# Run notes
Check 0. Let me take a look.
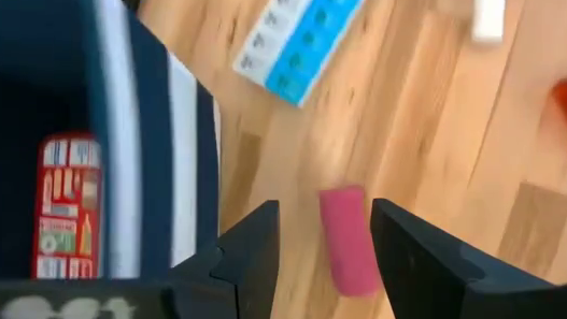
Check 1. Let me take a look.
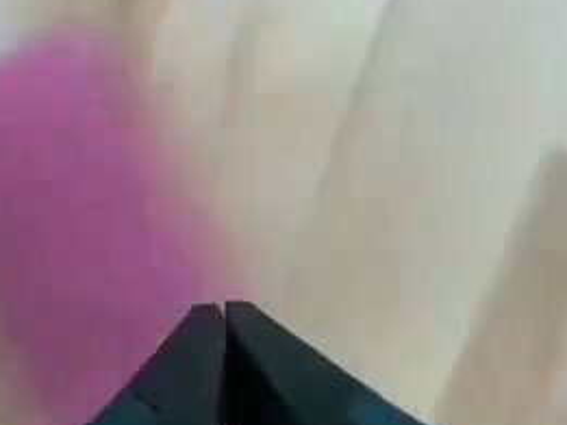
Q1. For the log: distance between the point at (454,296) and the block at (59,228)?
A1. I'd say 8.9cm.

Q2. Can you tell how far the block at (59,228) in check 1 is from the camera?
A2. The depth is 15.1cm.

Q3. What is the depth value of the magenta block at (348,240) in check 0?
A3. I'd estimate 33.4cm.

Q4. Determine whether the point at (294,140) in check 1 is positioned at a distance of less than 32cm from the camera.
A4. Yes

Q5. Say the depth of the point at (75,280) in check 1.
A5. The camera is 15.3cm from the point at (75,280) in check 1.

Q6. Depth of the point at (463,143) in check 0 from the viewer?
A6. I'd estimate 33.5cm.

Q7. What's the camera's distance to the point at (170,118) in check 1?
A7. Close to 15.1cm.

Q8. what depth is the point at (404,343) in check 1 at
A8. Somewhere near 16.4cm.

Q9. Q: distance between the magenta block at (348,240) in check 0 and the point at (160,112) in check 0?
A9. Best guess: 20.4cm.

